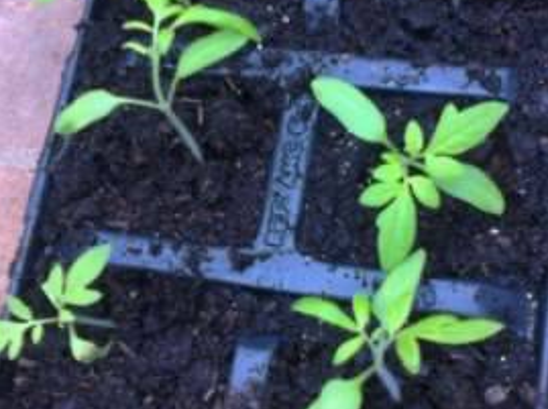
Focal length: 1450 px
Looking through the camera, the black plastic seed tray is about 0.405 m away.
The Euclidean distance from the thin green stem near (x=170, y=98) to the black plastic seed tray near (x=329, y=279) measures 0.068 m.
